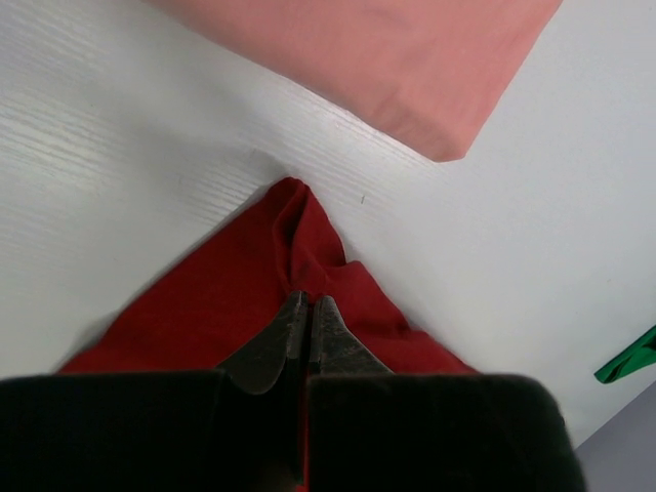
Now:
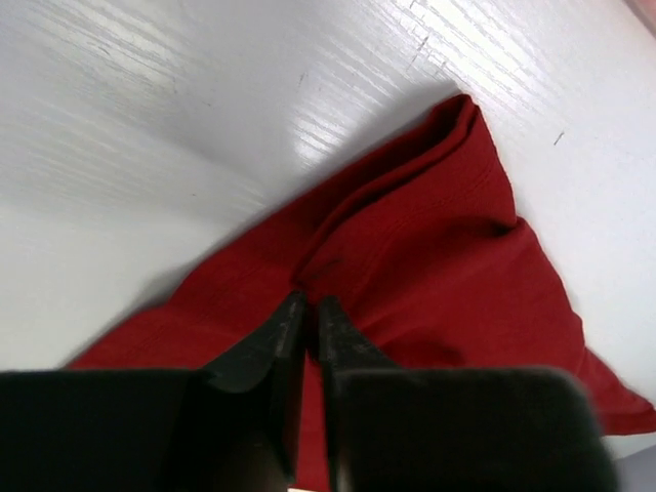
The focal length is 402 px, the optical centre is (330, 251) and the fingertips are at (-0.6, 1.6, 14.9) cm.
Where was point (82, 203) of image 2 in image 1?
[32, 272]
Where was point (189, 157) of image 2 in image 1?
[109, 234]
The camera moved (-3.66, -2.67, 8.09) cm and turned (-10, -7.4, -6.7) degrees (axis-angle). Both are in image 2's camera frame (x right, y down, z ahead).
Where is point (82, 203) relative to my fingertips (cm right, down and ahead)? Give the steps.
Same point in image 1: (32, 272)
Lens distortion: small
With the camera's turn undone = (32, 272) rotated by (10, 7.4, 6.7) degrees = (106, 173)
Disparity in y = 173 - 203 = -30 px
Pixels from centre = 173 - 251 = -78 px
Depth = (focal length * move down - pixels from centre * move ahead) / disparity = (402 * (-2.67) - (-78) * 8.09) / (-30) = (-1073.34 - (-631.02)) / (-30) = -442.32 / (-30) = 14.7 cm
Right of the camera = (x - centre x) * depth / focal length = (82 - 330) * 14.7 / 402 = -9.1 cm
Down from the camera = (y - centre y) * depth / focal length = (203 - 251) * 14.7 / 402 = -1.8 cm
Offset = (right, down, depth) - fingertips = (-9.1, -1.8, 14.7) - (-0.6, 1.6, 14.9) = (-8.5, -3.4, -0.2) cm
Between the fingers? no
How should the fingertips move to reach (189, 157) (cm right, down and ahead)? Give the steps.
Same point in image 1: (109, 234)
Lens distortion: small, but the shift is too small to rely on once the turn is undone
Estimated depth ≈ 14.5 cm
Right of the camera = (x - centre x) * depth / focal length = (189 - 330) * 14.5 / 402 = -5.1 cm
Down from the camera = (y - centre y) * depth / focal length = (157 - 251) * 14.5 / 402 = -3.4 cm
Offset = (right, down, depth) - fingertips = (-5.1, -3.4, 14.5) - (-0.6, 1.6, 14.9) = (-4.5, -5.0, -0.4) cm
Between the fingers? no
